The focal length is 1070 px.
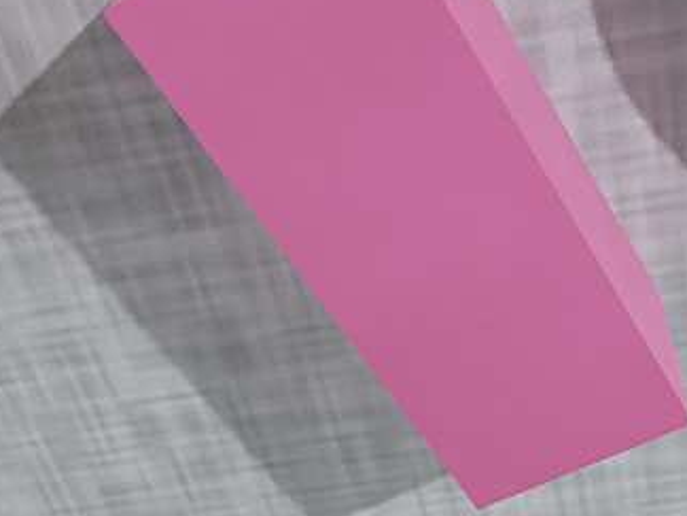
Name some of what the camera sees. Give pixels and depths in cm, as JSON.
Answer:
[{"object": "block", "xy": [410, 164], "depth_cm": 19.7}]

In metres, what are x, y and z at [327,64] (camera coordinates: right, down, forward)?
(-0.003, -0.034, 0.188)

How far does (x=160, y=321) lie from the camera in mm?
284

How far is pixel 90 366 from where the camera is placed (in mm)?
295

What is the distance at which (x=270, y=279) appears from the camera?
27.3cm

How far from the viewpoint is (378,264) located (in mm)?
209

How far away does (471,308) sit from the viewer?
21.3cm

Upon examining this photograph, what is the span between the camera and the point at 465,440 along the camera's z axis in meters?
0.231

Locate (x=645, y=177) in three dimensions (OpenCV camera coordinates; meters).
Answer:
(0.071, -0.019, 0.246)

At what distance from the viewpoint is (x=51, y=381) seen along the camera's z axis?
29.9 cm

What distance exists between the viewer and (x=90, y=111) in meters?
0.254
